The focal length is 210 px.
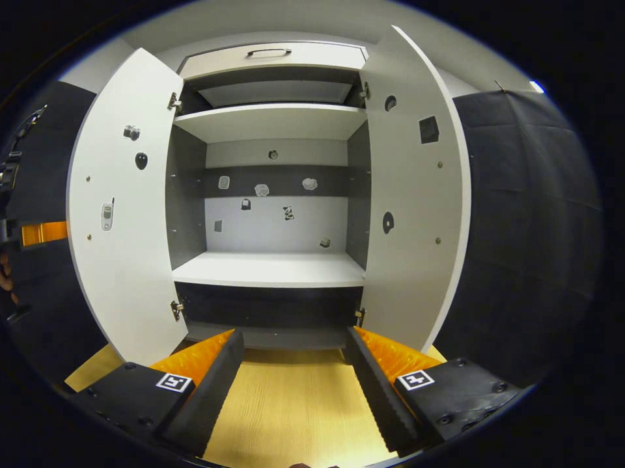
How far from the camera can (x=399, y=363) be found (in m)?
0.088

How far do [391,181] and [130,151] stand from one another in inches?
19.20

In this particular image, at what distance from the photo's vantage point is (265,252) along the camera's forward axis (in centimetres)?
69.2

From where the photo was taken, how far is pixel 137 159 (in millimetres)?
266

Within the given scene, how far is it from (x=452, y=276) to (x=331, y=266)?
1.287ft

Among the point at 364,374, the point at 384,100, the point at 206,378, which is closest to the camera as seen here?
the point at 206,378

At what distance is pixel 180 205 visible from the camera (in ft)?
1.584

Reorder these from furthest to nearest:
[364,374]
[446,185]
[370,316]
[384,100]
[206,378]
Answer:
[370,316]
[384,100]
[446,185]
[364,374]
[206,378]

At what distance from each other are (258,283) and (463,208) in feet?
1.350

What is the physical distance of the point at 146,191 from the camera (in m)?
0.316

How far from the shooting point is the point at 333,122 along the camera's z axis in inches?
20.01

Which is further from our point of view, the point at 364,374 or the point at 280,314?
the point at 280,314

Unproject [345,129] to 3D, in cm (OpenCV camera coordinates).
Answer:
(10.6, -35.8, 55.6)

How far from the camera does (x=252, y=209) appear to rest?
2.235 feet

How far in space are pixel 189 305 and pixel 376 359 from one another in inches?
23.72

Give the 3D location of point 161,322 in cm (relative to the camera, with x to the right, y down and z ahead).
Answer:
(-34.1, 23.0, 34.5)

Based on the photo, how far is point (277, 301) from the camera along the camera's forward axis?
689 mm

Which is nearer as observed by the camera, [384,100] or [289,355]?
[384,100]

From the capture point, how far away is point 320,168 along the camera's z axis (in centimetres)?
67.9

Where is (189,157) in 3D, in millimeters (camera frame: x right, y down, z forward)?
(-363, -266, 508)

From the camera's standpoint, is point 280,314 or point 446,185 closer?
point 446,185

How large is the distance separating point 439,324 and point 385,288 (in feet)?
0.521

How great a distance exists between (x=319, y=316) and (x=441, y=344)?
0.840 metres
